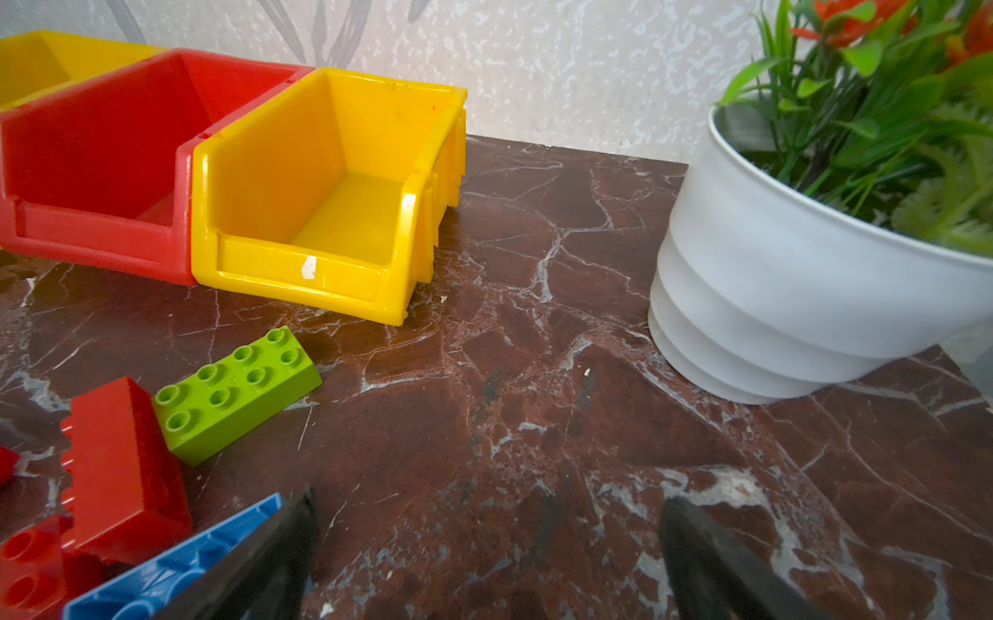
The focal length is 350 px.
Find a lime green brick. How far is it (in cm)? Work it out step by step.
Pixel: (235, 395)
Edge pixels: (215, 363), (254, 427)
Span in pixels = sqrt((254 - 215)**2 + (427 - 363)**2) = 75 px
Real span ~ 3.5 cm
Depth = focal length * real span / span in pixels = 350 * 3.5 / 75 = 16.3 cm
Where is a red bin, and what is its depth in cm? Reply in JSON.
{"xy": [102, 231], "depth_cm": 19.8}
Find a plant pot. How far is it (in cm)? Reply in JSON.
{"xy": [779, 289], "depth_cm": 13.9}
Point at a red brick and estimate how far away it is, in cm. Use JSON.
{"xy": [127, 472], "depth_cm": 13.2}
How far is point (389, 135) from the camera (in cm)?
29.1
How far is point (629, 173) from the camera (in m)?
0.363
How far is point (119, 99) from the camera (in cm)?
24.3
